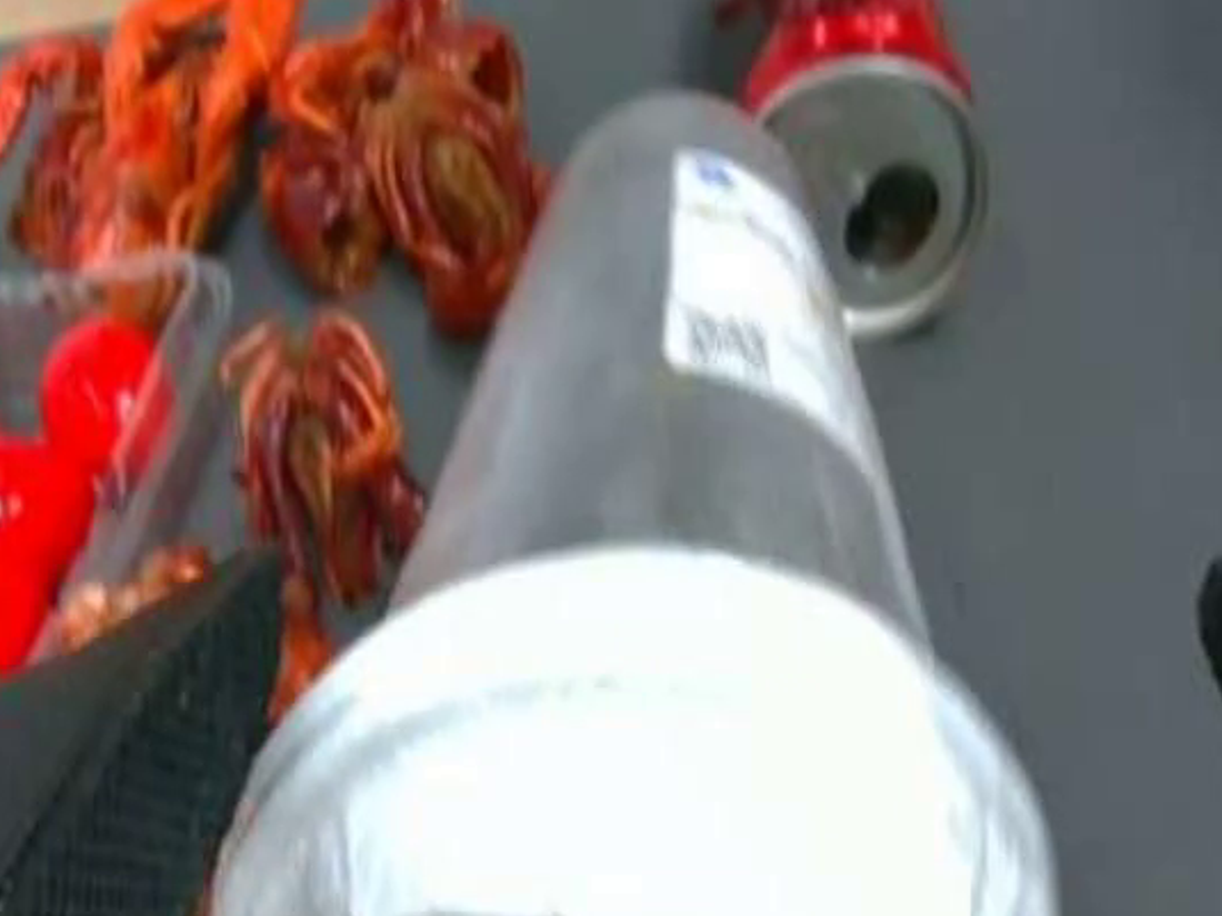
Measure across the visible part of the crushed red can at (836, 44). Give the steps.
Physical size ~ 4.0 cm
Edges: (752, 62), (942, 22)
Apparent size = sqrt((942 - 752)**2 + (62 - 22)**2) = 194 px
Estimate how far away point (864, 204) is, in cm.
24.5
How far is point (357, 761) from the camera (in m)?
0.094
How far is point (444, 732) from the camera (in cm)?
9.2
